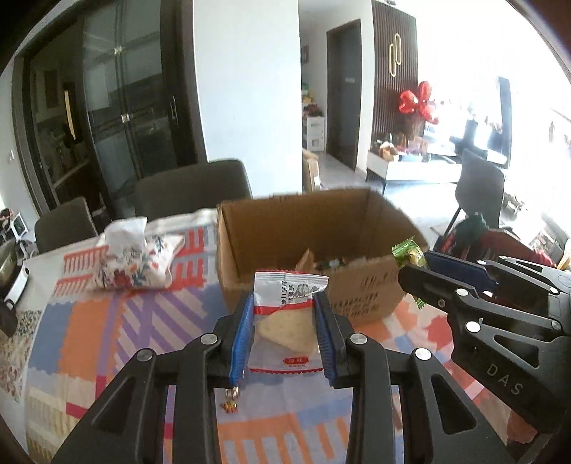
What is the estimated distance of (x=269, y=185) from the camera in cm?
140.0

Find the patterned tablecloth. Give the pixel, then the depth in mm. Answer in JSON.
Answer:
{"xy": [107, 339], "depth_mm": 264}

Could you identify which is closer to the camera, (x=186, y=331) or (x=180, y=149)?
(x=186, y=331)

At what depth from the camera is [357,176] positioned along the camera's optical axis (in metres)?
2.560

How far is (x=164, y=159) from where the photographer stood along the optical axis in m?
1.186

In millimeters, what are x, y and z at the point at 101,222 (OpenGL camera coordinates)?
(-1788, 200, -1618)

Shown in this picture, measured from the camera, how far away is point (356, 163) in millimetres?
2582

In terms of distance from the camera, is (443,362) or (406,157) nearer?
(443,362)

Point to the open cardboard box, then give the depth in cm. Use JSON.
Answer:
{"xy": [357, 296], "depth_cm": 22.7}

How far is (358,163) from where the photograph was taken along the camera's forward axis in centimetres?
251.9

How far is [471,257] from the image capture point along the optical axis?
41.4cm

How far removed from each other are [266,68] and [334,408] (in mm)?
1377

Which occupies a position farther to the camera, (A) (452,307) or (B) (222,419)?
(B) (222,419)

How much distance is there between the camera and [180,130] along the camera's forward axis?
109.1 centimetres

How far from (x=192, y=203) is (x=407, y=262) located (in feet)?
1.943

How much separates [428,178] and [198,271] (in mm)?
2765

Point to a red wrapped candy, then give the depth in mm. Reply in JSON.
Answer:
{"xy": [231, 402], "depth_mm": 208}

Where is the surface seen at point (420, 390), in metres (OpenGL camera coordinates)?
(0.043, -0.046, -0.047)

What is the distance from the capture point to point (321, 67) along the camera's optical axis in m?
2.578

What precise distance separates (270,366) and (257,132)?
128.3cm

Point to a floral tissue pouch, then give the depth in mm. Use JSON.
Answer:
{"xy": [132, 261], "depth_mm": 338}
